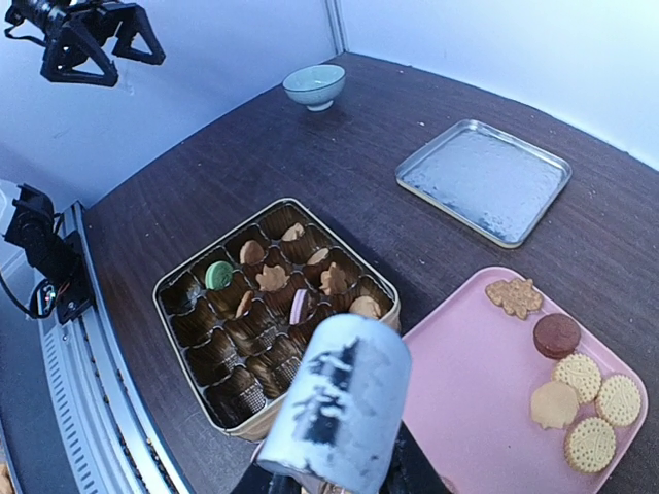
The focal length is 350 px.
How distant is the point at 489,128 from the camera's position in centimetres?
47.0

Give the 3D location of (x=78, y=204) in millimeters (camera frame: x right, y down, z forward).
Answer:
(-519, -82, 575)

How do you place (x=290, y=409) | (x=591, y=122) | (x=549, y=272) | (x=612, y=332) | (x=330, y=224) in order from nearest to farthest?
(x=290, y=409)
(x=612, y=332)
(x=549, y=272)
(x=330, y=224)
(x=591, y=122)

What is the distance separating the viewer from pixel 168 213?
1.598 feet

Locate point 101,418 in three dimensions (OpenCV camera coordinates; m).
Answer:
(-0.256, 0.191, 0.292)

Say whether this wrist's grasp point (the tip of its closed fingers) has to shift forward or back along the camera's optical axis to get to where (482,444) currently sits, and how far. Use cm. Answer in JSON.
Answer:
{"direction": "forward", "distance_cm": 13.8}

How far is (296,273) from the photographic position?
1.012 ft

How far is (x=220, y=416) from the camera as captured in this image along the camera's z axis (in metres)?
0.24

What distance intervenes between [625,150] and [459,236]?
37.6 centimetres

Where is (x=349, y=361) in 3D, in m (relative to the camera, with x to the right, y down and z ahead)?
(0.003, 0.024, 0.068)

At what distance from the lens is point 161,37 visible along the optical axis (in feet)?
1.74

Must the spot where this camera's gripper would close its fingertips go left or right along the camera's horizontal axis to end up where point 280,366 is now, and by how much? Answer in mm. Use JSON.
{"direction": "left", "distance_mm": 46}

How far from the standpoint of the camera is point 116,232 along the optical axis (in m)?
0.49

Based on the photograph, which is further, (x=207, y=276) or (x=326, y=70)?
(x=326, y=70)

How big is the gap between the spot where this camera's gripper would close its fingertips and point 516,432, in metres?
0.22

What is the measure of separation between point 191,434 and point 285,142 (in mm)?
441

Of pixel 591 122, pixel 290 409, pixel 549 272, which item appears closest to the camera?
pixel 290 409

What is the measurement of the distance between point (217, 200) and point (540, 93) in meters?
0.56

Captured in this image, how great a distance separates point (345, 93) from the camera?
62.3 centimetres

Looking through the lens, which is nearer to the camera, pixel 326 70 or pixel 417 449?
pixel 417 449

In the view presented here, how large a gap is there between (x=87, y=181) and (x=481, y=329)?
72.5 centimetres

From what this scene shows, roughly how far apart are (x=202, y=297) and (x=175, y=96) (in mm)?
506

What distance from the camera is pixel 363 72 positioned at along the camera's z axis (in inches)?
26.68

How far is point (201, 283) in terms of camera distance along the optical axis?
34.0 cm

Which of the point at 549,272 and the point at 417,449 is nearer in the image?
the point at 417,449

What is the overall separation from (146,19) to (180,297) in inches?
12.71

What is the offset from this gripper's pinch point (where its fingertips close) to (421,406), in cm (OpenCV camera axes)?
(7.0, 7.8, 16.9)
